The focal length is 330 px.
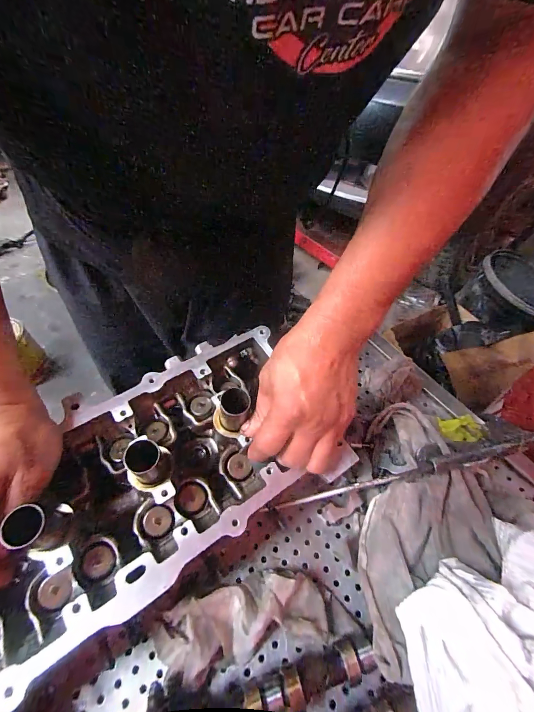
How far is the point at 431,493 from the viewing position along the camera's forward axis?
0.351 metres

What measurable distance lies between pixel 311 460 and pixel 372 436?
0.173 meters

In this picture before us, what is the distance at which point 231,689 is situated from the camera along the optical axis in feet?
1.002

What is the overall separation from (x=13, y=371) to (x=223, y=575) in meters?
0.283

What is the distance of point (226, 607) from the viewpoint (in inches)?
12.06

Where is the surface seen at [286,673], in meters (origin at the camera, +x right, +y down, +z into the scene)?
(0.016, 0.266, 0.279)

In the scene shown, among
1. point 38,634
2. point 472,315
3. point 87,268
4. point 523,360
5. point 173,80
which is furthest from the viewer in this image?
point 472,315

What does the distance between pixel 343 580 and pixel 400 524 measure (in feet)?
0.287

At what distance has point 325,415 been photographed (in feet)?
0.859

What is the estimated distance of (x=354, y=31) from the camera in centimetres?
13.8

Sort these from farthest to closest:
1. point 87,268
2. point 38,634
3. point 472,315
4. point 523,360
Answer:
point 472,315, point 523,360, point 87,268, point 38,634

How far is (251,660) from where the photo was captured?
0.316m

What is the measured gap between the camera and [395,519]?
0.347 metres

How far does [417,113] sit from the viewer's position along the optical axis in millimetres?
238

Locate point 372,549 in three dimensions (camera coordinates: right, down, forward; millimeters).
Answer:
(108, 199, 342)

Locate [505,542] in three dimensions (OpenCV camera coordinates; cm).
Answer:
(22.7, 17.8, 31.7)

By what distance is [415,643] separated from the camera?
0.280 metres

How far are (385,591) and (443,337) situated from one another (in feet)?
3.532

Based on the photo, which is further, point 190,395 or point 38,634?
point 190,395

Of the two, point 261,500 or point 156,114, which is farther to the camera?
point 156,114

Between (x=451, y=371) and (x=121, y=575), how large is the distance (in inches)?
40.17

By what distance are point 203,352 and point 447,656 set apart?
1.135 feet

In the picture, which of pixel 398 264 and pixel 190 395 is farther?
pixel 190 395
